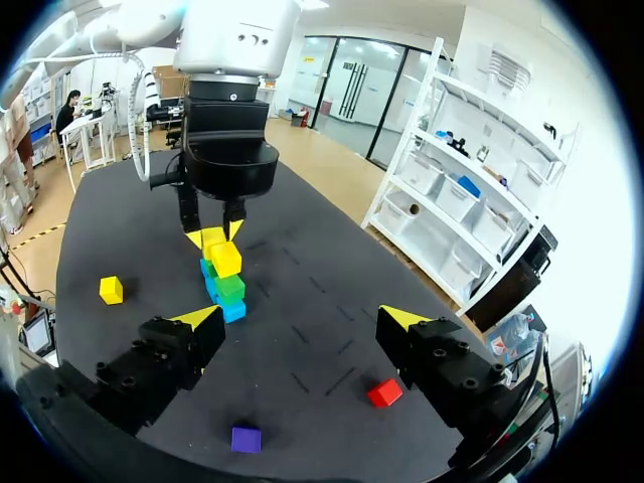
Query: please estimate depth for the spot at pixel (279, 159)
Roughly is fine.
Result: 2.5 meters or so.
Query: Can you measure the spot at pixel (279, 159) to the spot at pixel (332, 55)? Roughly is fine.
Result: roughly 2.5 meters
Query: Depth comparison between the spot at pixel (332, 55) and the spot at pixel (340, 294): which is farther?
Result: The spot at pixel (332, 55) is the more distant one.
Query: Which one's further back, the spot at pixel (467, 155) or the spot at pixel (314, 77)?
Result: Looks like the spot at pixel (314, 77).
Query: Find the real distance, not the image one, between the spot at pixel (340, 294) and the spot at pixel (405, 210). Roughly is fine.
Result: They're about 1.4 meters apart.
